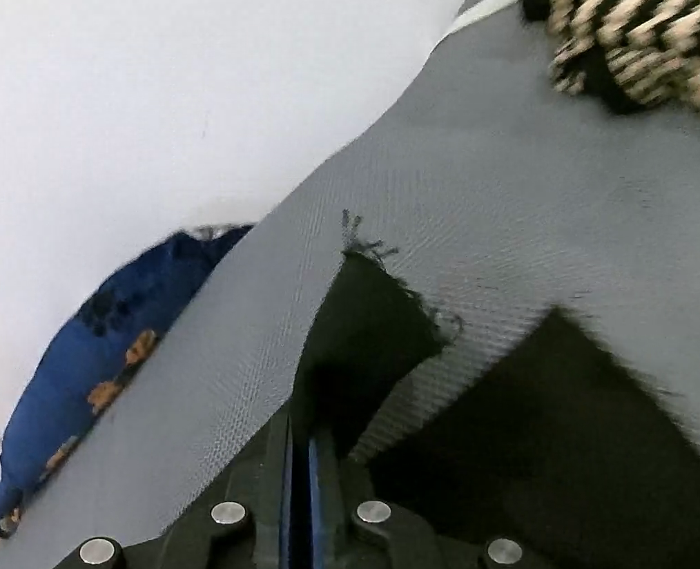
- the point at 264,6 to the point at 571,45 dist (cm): 36.0
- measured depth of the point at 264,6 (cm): 44.6
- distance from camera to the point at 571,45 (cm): 33.2
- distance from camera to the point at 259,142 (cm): 53.1
